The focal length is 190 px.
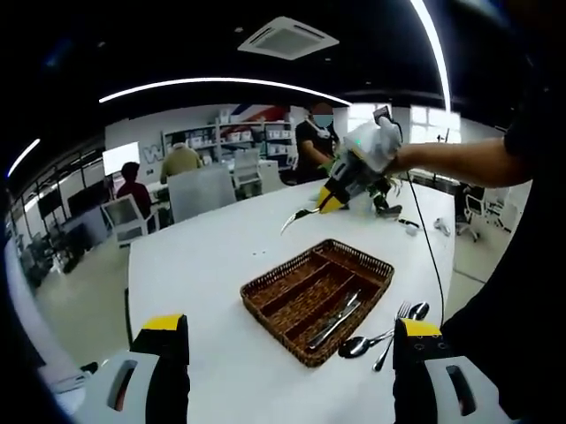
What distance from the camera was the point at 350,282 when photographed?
0.453 metres

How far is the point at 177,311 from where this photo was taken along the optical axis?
38.9cm

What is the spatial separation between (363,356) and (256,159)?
9.674ft

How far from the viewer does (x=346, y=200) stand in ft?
1.059

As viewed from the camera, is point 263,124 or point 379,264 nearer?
point 379,264

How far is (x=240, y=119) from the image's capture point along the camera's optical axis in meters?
4.632

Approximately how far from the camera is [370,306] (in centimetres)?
38.1

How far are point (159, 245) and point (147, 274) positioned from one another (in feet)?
0.722

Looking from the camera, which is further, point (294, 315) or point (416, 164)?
point (294, 315)

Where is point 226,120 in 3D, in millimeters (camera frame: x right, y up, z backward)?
(-1859, 3011, -4342)

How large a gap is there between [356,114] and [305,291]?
627.5 centimetres

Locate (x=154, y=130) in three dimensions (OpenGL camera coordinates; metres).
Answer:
(-3.514, 2.481, -3.238)

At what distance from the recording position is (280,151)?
216.83 inches

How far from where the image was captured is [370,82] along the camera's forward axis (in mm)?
3305

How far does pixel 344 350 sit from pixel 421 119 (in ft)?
18.836

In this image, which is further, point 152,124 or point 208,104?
point 208,104

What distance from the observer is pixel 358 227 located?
0.803 metres

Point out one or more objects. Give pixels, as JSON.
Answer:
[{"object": "cable", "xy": [427, 239]}]
